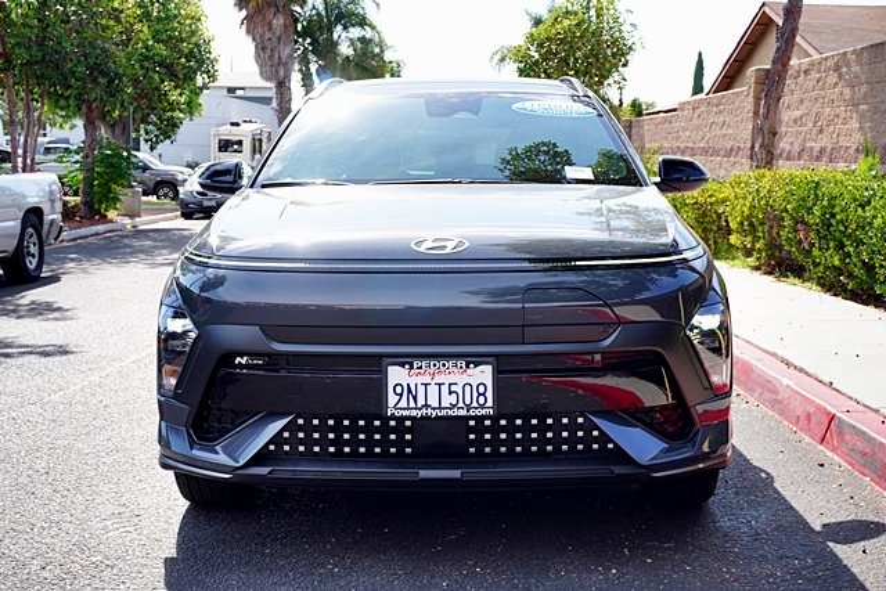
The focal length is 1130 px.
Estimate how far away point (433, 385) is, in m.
3.080
